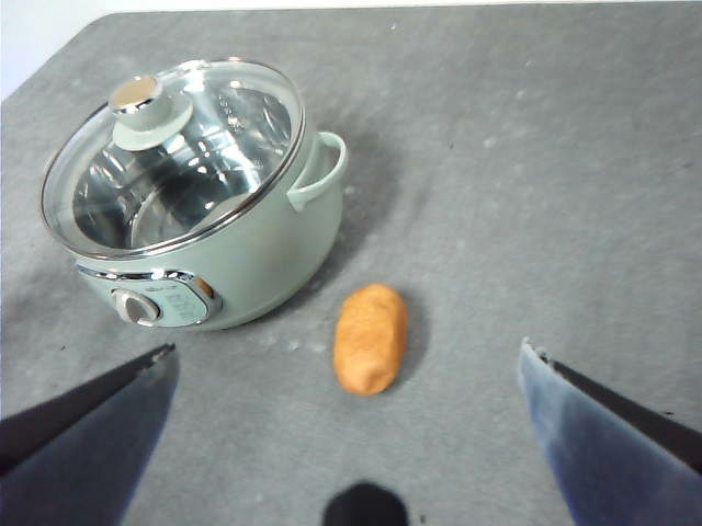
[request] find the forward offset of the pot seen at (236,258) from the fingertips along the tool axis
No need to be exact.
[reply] 24 centimeters.
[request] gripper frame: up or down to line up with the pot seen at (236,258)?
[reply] Down.
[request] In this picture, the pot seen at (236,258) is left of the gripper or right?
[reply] Left.
